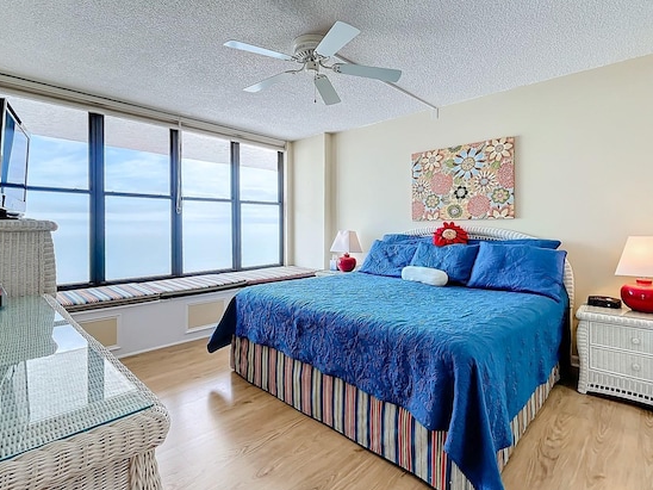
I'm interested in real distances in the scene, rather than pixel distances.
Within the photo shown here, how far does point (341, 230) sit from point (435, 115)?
179cm

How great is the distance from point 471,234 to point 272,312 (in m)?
2.17

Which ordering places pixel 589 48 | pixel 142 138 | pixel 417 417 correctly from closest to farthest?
pixel 417 417
pixel 589 48
pixel 142 138

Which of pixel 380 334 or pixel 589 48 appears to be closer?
pixel 380 334

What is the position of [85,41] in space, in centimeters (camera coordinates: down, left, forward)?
(-137, 163, 253)

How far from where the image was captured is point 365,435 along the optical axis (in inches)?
76.5

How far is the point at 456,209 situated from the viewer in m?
3.72

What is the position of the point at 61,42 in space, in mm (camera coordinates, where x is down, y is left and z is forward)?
(-1379, 1812, 2560)

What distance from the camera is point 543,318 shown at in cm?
224

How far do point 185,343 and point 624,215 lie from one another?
406 cm

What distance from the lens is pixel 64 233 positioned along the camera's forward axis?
11.8 ft

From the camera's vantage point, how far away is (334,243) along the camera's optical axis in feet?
15.0

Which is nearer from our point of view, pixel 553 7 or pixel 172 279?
pixel 553 7

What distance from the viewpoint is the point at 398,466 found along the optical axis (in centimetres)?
179

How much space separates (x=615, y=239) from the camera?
2.81 metres

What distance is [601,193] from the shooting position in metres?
2.89

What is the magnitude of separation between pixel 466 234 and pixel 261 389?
7.70 ft

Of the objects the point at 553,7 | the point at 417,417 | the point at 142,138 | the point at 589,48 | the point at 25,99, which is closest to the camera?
the point at 417,417

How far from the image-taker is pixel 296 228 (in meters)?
5.48

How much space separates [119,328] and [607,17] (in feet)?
14.2

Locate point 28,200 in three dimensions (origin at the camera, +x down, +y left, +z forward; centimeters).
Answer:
(-40, 274, 339)

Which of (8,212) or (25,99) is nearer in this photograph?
(8,212)

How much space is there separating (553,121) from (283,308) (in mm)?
2769
